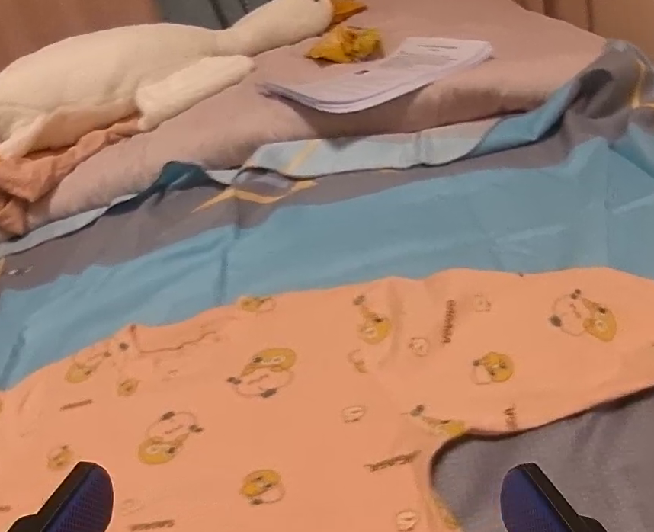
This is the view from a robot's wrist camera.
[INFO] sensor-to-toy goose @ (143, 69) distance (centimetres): 75.3
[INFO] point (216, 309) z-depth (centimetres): 39.7
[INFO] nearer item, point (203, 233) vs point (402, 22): point (203, 233)
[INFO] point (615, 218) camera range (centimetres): 37.0
